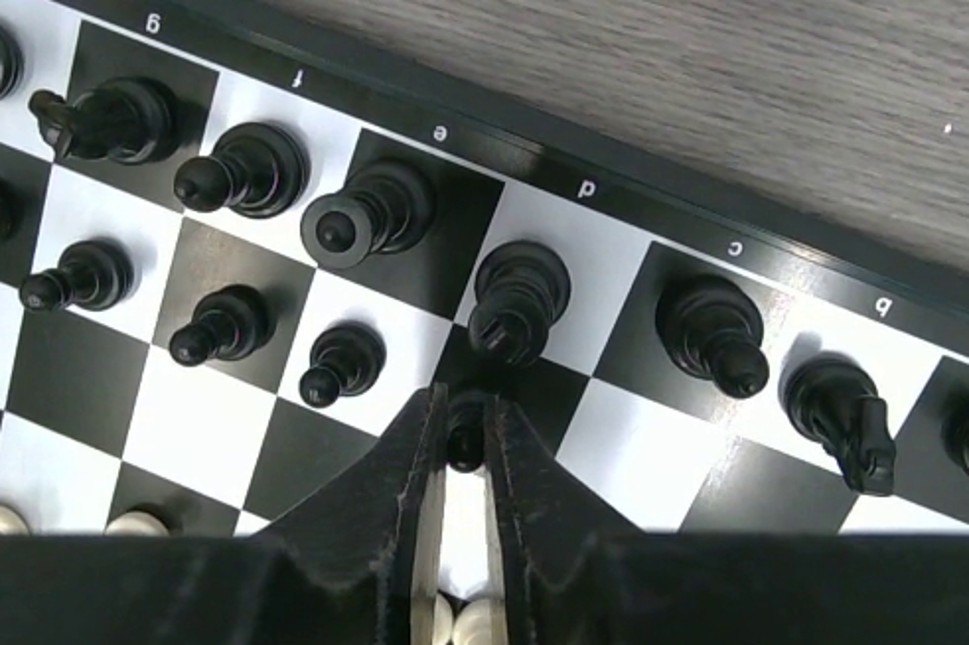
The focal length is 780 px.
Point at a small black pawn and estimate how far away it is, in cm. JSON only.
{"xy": [348, 354], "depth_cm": 16.0}
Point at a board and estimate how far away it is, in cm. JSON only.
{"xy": [64, 417], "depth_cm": 18.3}
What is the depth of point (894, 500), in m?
0.16
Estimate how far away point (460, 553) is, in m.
0.18
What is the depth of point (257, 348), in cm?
16.9
